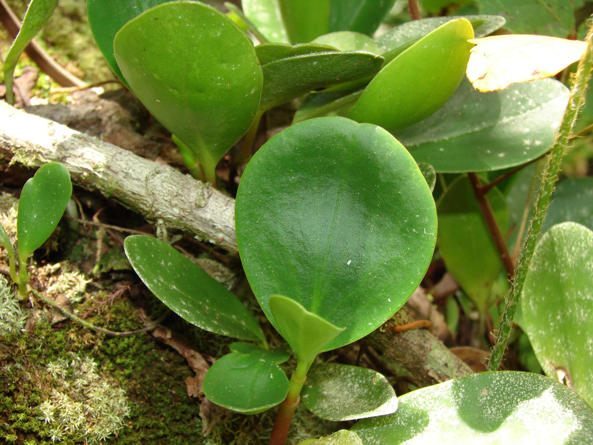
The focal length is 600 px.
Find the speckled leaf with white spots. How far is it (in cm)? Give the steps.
Position in the image: (488, 127)
Edges: (408, 149), (565, 105)
Apparent size = sqrt((565 - 408)^2 + (149 - 105)^2) = 163 px
Physical size ≈ 5.0 cm
Depth = focal length * physical size / apparent size = 600 * 5.0 / 163 = 18.4 cm
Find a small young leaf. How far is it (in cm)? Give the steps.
Position in the image: (190, 289)
Edges: (124, 241), (264, 340)
Apparent size = sqrt((264 - 124)^2 + (340 - 241)^2) = 171 px
Physical size ≈ 4.4 cm
Depth = focal length * physical size / apparent size = 600 * 4.4 / 171 = 15.4 cm
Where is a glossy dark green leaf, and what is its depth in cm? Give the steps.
Position in the image: (335, 222)
Edges: (296, 125), (376, 327)
Apparent size = sqrt((376 - 296)^2 + (327 - 125)^2) = 217 px
Physical size ≈ 5.2 cm
Depth = focal length * physical size / apparent size = 600 * 5.2 / 217 = 14.4 cm
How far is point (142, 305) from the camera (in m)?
0.170
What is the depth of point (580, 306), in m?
0.162
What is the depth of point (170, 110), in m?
0.151
